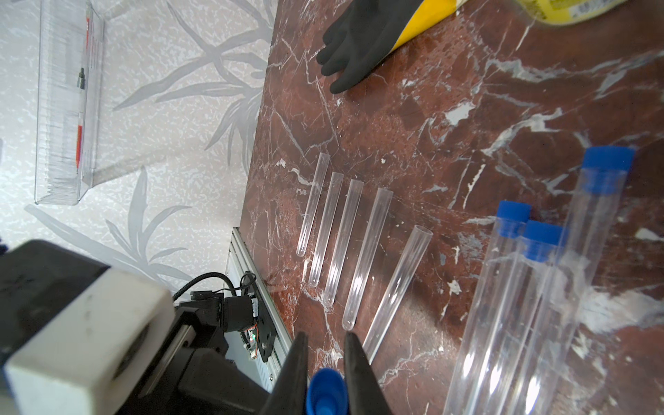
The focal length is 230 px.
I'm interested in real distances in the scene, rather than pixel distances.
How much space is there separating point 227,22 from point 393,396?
751 mm

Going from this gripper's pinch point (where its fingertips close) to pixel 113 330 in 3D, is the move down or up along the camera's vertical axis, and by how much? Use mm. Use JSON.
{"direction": "up", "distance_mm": 19}

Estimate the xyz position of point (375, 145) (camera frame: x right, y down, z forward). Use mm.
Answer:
(55, -65, 254)

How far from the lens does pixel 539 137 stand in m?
0.141

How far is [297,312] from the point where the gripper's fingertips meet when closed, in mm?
293

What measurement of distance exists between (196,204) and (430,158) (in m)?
0.658

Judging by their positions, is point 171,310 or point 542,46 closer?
point 171,310

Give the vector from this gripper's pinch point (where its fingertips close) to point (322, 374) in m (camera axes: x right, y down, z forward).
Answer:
(-0.001, 0.003, -0.014)

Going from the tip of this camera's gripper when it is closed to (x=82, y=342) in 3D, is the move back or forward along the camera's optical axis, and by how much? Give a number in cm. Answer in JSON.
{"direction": "back", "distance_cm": 3.5}

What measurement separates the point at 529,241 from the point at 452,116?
102 millimetres

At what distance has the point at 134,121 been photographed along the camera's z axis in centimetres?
54.9

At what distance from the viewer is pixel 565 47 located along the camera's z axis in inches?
5.28

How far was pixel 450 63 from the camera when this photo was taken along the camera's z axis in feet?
0.625

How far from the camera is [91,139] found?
0.523 metres

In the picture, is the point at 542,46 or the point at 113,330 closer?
the point at 113,330

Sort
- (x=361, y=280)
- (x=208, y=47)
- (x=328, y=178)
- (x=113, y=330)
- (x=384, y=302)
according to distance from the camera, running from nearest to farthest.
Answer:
(x=113, y=330) → (x=384, y=302) → (x=361, y=280) → (x=328, y=178) → (x=208, y=47)

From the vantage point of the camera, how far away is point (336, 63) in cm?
29.0

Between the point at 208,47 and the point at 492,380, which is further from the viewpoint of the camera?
the point at 208,47

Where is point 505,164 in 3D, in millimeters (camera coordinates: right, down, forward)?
(120, -27, 154)

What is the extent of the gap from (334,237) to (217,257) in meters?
0.583

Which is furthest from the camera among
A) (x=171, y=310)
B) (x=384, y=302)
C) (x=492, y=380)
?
(x=384, y=302)

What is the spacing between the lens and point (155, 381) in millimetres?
116

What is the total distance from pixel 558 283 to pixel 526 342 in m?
0.037

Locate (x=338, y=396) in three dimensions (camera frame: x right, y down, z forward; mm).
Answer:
(5, 58, 77)

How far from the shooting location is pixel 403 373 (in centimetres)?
20.3

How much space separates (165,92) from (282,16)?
32.2 centimetres

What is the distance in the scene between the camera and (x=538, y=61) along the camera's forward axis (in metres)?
0.144
